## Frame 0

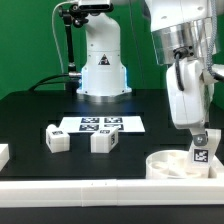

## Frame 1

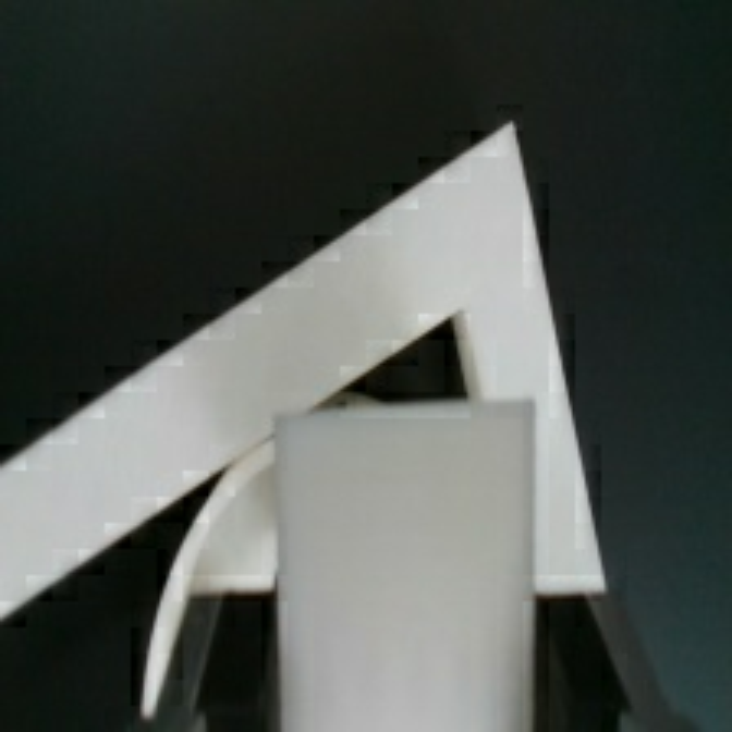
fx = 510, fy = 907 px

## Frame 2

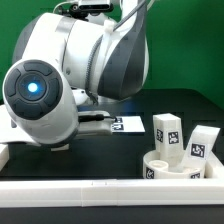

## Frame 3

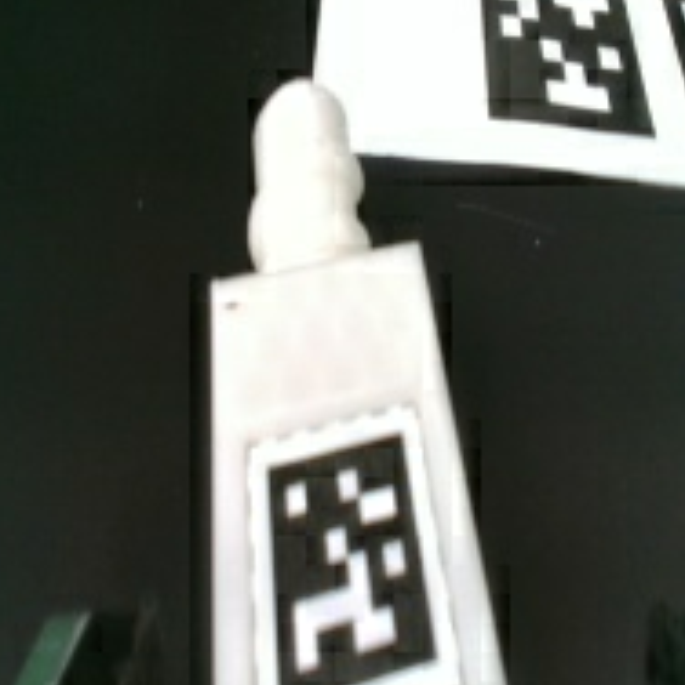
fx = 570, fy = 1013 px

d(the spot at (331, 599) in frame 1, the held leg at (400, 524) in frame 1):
1.2 centimeters
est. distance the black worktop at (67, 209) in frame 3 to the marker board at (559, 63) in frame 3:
14.2 centimeters
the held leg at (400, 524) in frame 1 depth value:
7.6 centimeters
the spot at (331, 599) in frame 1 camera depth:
7.6 centimeters
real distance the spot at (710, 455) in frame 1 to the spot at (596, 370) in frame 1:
3.9 centimeters
